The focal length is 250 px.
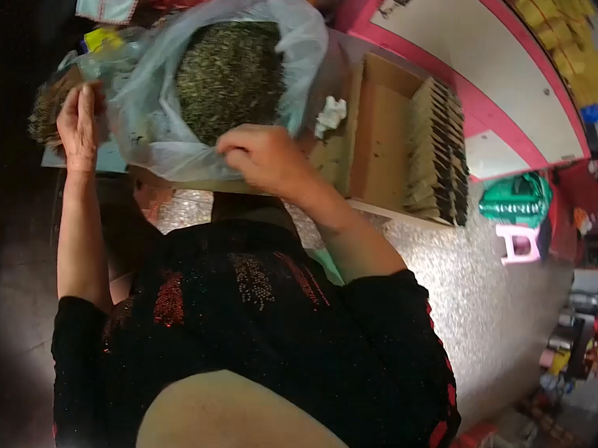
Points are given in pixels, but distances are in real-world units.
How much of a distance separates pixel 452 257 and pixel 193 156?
141.1 cm

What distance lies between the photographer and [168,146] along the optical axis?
0.327 m

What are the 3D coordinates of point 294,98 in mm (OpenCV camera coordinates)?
(-7, -209, 369)

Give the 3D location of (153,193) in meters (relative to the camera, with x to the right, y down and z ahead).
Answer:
(-0.552, -0.114, 0.805)

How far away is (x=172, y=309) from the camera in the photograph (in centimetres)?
18.1

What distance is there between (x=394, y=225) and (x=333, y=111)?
2.702ft

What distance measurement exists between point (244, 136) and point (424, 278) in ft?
4.011

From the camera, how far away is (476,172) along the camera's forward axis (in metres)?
1.275

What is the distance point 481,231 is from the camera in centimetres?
130.4

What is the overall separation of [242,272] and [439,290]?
1326 millimetres

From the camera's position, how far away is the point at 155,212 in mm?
851

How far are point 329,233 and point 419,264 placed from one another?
1043mm

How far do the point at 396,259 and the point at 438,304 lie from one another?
1176mm

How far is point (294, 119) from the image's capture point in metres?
0.379

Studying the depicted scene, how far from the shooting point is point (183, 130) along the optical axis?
32.8cm

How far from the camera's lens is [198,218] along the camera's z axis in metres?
0.899

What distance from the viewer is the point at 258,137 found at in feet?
0.789

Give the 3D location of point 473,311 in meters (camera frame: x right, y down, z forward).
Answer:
(1.201, 0.602, 1.278)
